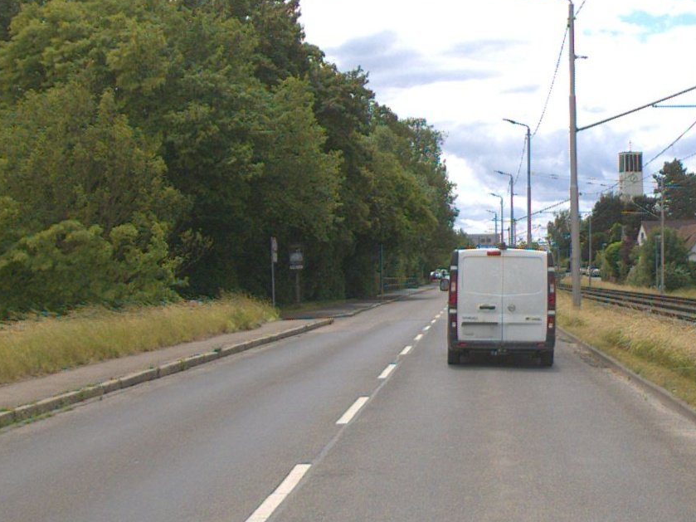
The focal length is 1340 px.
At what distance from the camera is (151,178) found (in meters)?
48.9

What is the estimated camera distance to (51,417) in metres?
15.7

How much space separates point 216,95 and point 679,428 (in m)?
43.2

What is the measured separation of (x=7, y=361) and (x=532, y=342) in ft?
26.5

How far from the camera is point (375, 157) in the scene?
79297mm

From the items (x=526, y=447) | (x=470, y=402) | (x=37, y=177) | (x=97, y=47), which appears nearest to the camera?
(x=526, y=447)

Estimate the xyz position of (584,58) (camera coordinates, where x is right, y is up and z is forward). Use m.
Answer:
(6.57, 5.37, 36.89)

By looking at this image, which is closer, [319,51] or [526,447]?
[526,447]

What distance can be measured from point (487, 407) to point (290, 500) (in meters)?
6.48

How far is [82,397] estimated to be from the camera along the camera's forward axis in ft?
57.6

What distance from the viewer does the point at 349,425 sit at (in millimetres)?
13653

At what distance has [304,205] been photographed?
54.6 metres

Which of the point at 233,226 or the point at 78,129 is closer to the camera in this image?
the point at 78,129

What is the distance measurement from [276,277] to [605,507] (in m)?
57.0

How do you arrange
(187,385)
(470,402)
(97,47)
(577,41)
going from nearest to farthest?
(470,402)
(187,385)
(577,41)
(97,47)

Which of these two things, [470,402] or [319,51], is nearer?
[470,402]

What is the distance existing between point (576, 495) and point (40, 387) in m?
11.0

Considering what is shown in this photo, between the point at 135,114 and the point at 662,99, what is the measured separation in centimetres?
2256

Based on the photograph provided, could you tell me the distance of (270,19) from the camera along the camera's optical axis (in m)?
63.7

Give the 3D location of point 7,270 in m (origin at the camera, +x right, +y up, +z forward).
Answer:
(-10.72, -0.32, 44.16)

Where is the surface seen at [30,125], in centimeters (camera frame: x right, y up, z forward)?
(-1063, 434, 4701)

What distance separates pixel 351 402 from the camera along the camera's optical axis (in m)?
16.1

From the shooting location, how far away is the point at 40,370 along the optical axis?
21516 millimetres
